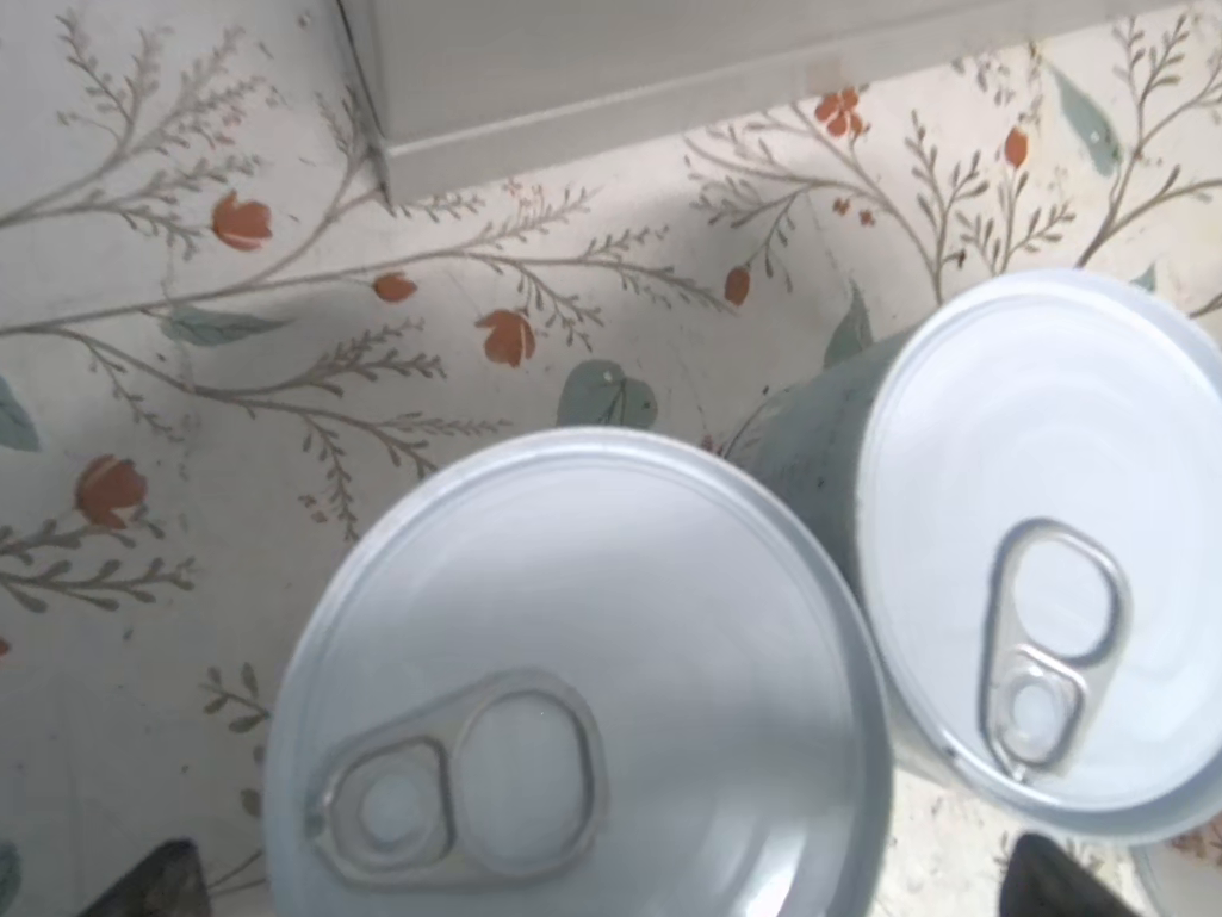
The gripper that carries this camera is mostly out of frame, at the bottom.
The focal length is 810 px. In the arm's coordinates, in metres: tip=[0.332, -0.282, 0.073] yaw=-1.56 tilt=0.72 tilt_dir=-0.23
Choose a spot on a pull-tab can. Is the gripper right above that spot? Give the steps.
Pull-tab can: at (577, 785)
Where the gripper would land: (593, 890)
Error right in the image ≈ -0.002 m
Error up in the image ≈ 0.012 m
Image right, in the arm's axes = (cos(yaw), sin(yaw)) = (cos(-1.56), sin(-1.56)) = (0.011, -1.000)
Image up, in the arm's axes = (-sin(yaw), cos(yaw)) = (1.000, 0.011)
Move = error right × image right + error up × image up = -0.002 × (0.011, -1.000) + 0.012 × (1.000, 0.011) = (0.012, 0.002) m
Goal = tip + move = (0.332, -0.282) + (0.012, 0.002) = (0.344, -0.280) m
Distance to move = √(0.012² + 0.002²) = 0.012 m
Lined up (within 0.02 m)? 0.012 < 0.02, so yes
